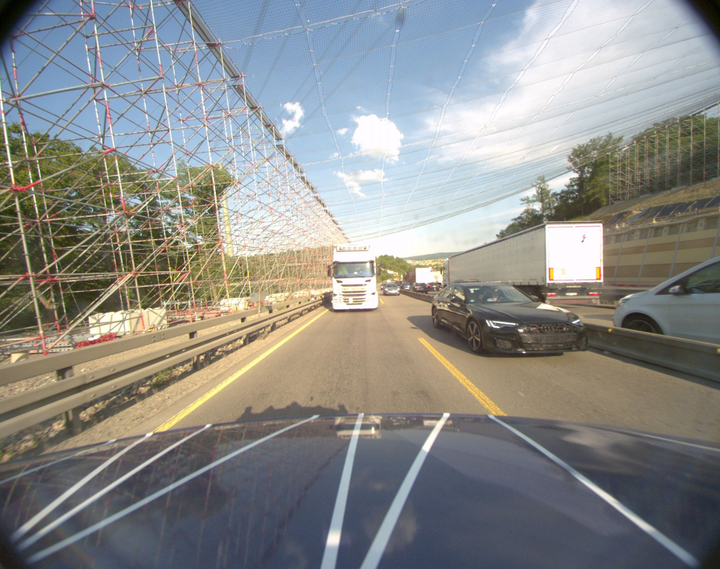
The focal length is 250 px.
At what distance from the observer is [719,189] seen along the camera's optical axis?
51548 millimetres

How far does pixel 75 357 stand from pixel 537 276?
1775 cm

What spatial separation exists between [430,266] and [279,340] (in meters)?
40.8

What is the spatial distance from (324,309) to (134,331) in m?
9.58

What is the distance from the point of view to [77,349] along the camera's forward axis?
705cm

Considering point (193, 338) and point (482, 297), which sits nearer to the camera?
point (193, 338)

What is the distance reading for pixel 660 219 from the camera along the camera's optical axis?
49063 mm

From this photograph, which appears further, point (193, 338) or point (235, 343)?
point (235, 343)

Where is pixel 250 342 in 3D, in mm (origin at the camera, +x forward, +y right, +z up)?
(7170, -3159, -1550)

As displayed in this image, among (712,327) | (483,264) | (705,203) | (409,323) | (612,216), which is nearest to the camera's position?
(712,327)

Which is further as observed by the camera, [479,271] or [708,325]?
[479,271]

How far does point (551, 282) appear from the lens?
11699 millimetres

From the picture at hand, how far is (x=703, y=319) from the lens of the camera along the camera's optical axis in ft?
13.6

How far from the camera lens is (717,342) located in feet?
13.0

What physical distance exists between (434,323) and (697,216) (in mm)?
63252

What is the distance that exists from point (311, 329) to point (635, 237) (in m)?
72.5

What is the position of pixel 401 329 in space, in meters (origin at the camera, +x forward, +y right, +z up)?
(8.96, 1.41, -1.48)

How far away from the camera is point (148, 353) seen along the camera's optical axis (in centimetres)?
372

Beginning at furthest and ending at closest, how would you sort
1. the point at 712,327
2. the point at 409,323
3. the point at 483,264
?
the point at 483,264
the point at 409,323
the point at 712,327

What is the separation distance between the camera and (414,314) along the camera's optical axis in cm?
1254

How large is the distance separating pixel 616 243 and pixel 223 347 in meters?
77.9

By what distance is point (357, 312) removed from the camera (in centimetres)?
1381

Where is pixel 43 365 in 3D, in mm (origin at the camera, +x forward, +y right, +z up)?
(6143, -7719, -1897)
